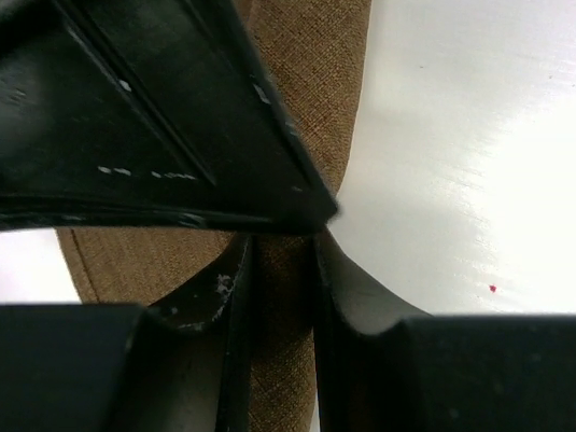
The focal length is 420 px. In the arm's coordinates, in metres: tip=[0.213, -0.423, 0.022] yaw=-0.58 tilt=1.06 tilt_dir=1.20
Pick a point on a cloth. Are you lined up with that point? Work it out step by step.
Cloth: at (313, 26)
Where the gripper would land, going straight down: (282, 231)
Offset right in the picture ≈ 0.019 m
Offset up in the picture ≈ 0.063 m
Picture right, in the arm's axes = (cos(yaw), sin(yaw)) = (cos(-0.58), sin(-0.58)) = (0.836, -0.548)
Picture up, in the arm's axes = (-sin(yaw), cos(yaw)) = (0.548, 0.836)
Move = offset right × picture right + offset up × picture up = 0.019 × (0.836, -0.548) + 0.063 × (0.548, 0.836) = (0.050, 0.042) m
Goal = tip + move = (0.213, -0.423) + (0.050, 0.042) = (0.263, -0.381) m
Distance to move = √(0.050² + 0.042²) = 0.065 m
Lined up (within 0.02 m)? 0.065 ≥ 0.02, so no
